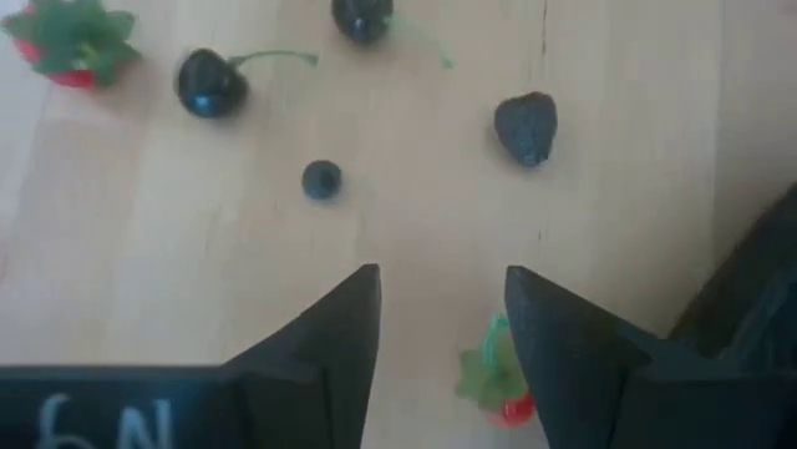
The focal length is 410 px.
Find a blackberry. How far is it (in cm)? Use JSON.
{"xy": [526, 127], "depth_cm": 15.0}
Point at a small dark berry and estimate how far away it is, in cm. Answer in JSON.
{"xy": [321, 178], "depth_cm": 15.6}
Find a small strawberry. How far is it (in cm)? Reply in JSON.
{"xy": [495, 383], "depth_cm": 15.0}
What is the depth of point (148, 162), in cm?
16.3
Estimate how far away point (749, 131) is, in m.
0.163
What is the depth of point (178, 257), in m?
0.159
